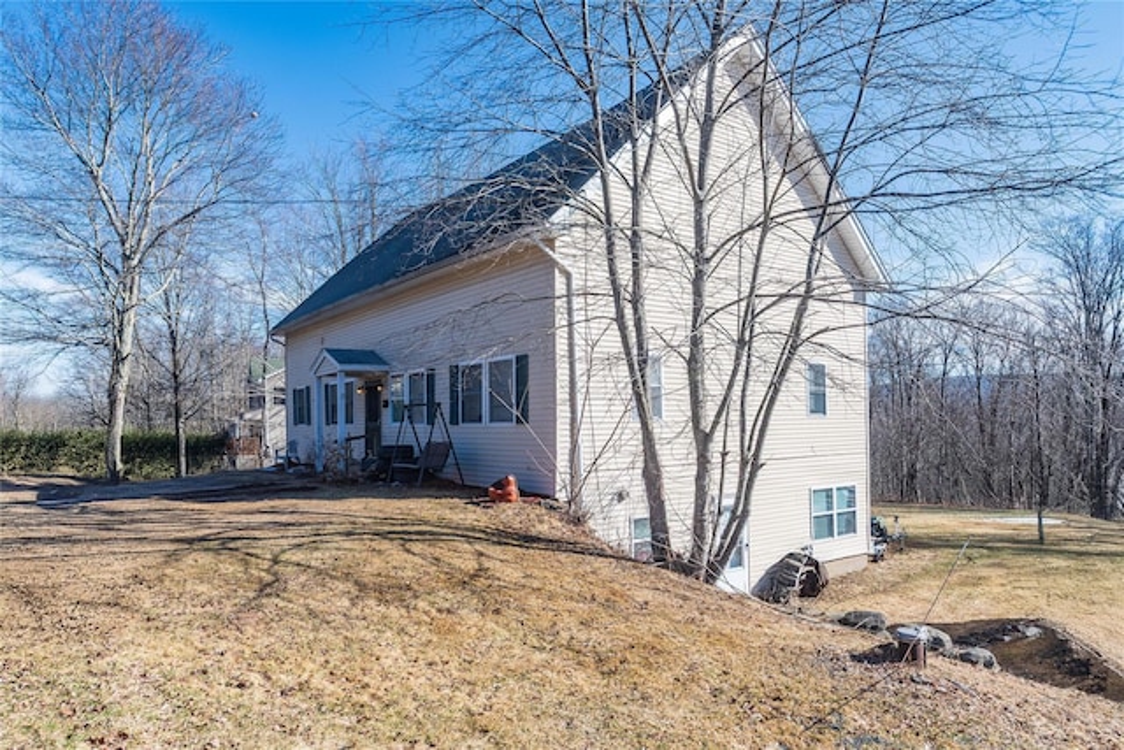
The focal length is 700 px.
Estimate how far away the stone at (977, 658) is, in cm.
619.9
